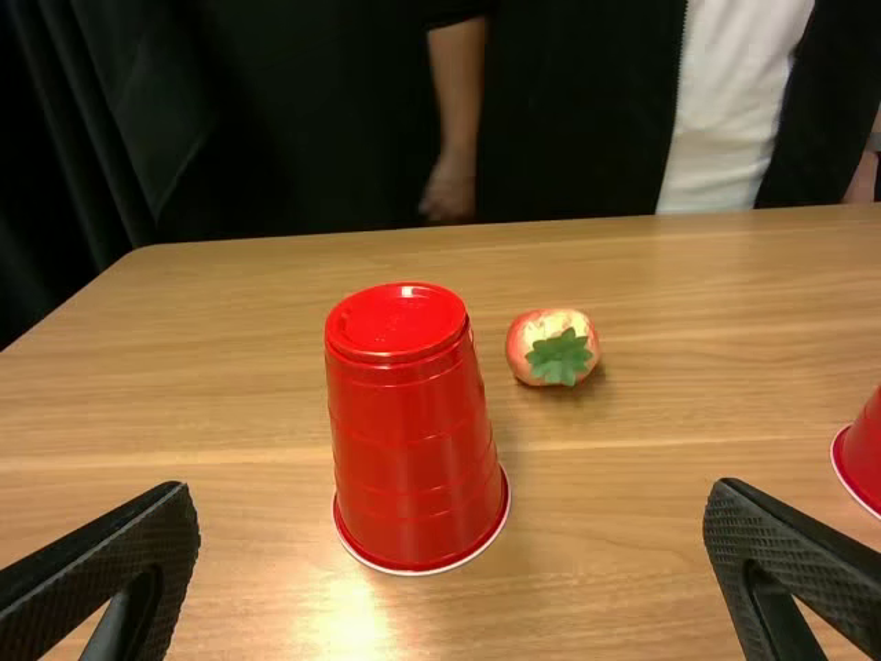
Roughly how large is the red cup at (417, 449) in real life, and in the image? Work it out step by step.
True size ≈ 13.4 cm
Edges: (409, 284), (424, 571)
Apparent size = sqrt((424 - 409)^2 + (571 - 284)^2) = 287 px
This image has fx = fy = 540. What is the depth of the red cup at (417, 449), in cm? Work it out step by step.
Distance from the camera = focal length * true size / apparent size = 540 * 13.4 / 287 = 25.2 cm
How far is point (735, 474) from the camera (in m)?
0.287
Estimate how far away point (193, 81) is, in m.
0.607
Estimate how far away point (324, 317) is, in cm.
46.0
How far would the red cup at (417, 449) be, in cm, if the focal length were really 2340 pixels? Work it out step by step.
Distance from the camera = focal length * true size / apparent size = 2340 * 13.4 / 287 = 109.3 cm
